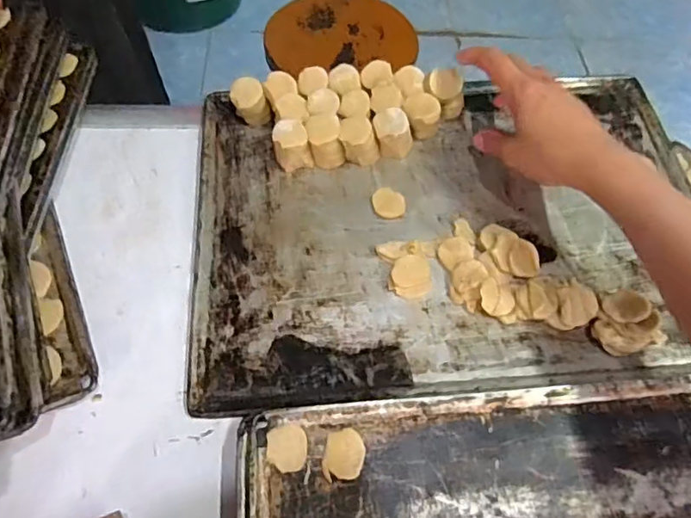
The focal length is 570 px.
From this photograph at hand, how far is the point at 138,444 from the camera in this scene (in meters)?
0.40

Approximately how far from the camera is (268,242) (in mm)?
493

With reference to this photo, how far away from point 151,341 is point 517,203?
0.34 meters

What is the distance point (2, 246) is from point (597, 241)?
48.7cm

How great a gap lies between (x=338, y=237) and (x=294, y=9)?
721mm

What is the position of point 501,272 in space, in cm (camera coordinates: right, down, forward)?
(13.2, 1.1, 48.1)

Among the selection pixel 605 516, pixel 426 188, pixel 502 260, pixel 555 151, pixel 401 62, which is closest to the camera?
pixel 605 516

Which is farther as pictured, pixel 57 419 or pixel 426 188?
pixel 426 188

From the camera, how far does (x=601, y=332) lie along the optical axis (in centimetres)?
44.1

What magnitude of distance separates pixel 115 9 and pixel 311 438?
57.0 cm

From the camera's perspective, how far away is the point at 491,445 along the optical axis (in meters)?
0.40

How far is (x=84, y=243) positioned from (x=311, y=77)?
25.5cm

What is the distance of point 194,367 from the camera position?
1.418 feet

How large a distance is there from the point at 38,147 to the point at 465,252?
0.38m

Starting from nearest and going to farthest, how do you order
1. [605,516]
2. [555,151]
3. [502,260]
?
[605,516] < [555,151] < [502,260]

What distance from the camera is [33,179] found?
0.48 metres

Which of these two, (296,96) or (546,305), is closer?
(546,305)

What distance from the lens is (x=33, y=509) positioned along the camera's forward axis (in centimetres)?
37.7

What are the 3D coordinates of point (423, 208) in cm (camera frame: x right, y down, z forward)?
(7.2, -4.6, 52.0)

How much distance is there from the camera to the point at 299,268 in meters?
0.48

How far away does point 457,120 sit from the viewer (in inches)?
22.80

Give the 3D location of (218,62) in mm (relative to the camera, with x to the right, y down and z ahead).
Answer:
(-400, -618, 1787)

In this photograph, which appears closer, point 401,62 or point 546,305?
point 546,305
